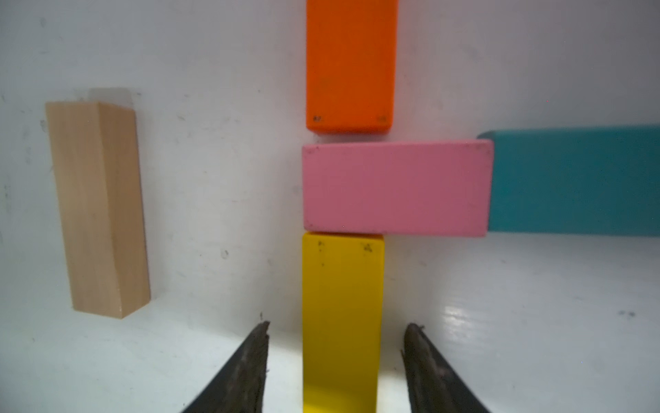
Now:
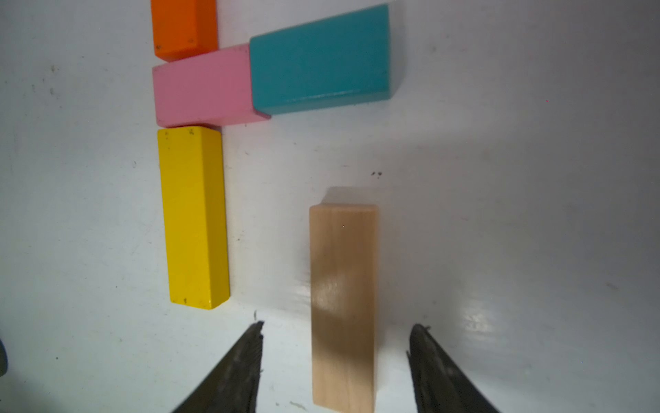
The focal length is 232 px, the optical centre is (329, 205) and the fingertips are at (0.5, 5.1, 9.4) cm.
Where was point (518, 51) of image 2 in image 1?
out of view
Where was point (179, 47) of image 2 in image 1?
[355, 123]
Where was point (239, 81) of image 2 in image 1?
[466, 191]
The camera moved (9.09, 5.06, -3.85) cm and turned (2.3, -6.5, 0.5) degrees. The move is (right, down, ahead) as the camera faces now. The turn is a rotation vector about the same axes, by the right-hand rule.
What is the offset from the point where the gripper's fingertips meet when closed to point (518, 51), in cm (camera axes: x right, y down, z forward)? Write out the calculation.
Same point in image 1: out of view, so can't triangulate
Depth ≈ 8.5 cm
Right of the camera ≈ 7.0 cm
Down from the camera ≈ -5.3 cm
From the fingertips = (right, down, depth) - fingertips = (7.0, -5.3, 8.5) - (0.5, 5.1, 9.4) = (6.5, -10.4, -0.9) cm
Would the fingertips close on that exact spot? no
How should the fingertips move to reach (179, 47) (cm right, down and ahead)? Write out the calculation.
Same point in image 1: (355, 123)
Lens distortion: small
With the camera's turn undone = (355, 123) rotated by (-2.3, 6.5, -0.5) degrees = (381, 132)
Disparity in x = 381 - 179 = 202 px
Pixels from centre = 381 - 329 = 52 px
Depth = (focal length · move right - pixels from centre · move ahead) / disparity = (232 · 9.09 - 52 · (-3.85)) / 202 = (2108.88 - (-200.2)) / 202 = 2309.08 / 202 = 11.4 cm
Right of the camera ≈ -7.4 cm
Down from the camera ≈ -7.3 cm
From the fingertips = (right, down, depth) - fingertips = (-7.4, -7.3, 11.4) - (0.5, 5.1, 9.4) = (-7.9, -12.4, 2.0) cm
Would the fingertips close on that exact spot? no
